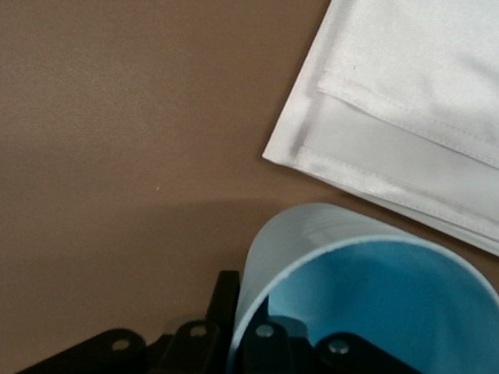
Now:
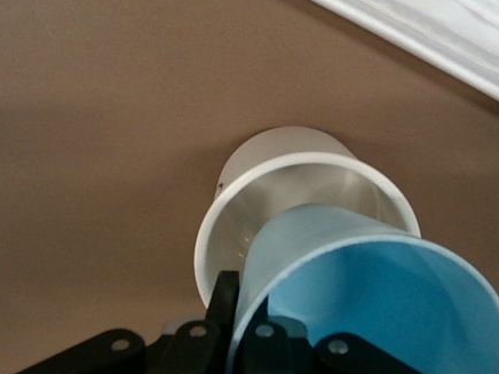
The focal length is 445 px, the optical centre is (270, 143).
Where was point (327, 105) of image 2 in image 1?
out of view
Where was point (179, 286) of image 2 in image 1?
out of view
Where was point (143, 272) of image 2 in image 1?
out of view
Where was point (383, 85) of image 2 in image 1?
out of view
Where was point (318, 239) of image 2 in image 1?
moved
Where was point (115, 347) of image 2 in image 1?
on the gripper
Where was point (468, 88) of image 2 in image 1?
out of view
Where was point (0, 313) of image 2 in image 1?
out of view
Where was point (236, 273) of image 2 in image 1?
on the gripper
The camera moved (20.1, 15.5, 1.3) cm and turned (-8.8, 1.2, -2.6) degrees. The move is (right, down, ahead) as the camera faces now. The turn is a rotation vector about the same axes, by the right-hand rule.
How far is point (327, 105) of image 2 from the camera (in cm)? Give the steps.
Same point in image 1: out of view, so can't triangulate
Depth by eye ≈ 25.6 cm
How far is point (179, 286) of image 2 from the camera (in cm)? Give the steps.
Same point in image 1: out of view, so can't triangulate
Depth by eye ≈ 27.6 cm
